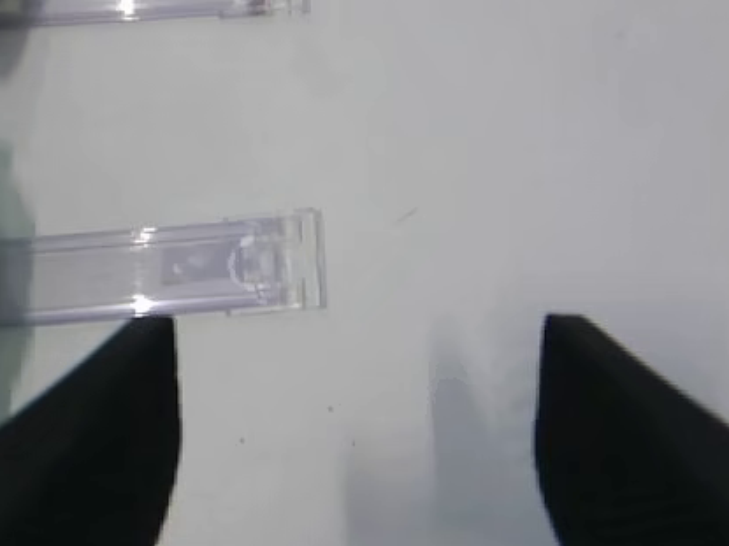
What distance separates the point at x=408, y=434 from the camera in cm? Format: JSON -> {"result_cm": 32.0}
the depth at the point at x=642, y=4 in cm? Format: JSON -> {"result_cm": 35.2}
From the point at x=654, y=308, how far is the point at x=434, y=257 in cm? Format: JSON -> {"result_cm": 8.5}
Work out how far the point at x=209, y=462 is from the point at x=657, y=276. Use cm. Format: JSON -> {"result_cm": 18.1}
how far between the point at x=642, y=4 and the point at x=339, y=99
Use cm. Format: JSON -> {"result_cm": 13.3}
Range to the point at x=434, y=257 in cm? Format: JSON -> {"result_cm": 33.2}
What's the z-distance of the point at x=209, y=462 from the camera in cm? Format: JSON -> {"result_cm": 31.7}
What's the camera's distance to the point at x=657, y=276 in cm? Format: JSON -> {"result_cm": 33.1}
